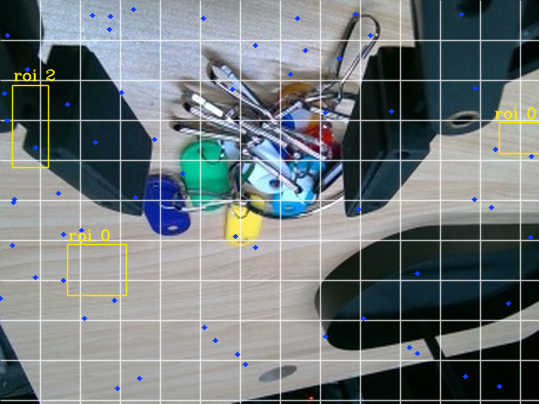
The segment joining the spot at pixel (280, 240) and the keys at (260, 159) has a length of 92 mm.
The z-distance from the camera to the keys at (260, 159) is 168 mm.
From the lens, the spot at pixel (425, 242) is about 271 mm away.
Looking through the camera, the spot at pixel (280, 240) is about 247 mm away.
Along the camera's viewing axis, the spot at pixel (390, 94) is 72 mm out.
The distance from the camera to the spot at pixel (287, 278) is 287 mm.
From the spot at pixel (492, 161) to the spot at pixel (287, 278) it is 168 mm.
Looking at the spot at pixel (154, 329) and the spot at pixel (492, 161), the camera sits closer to the spot at pixel (492, 161).
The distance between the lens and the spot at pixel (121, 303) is 254 mm.
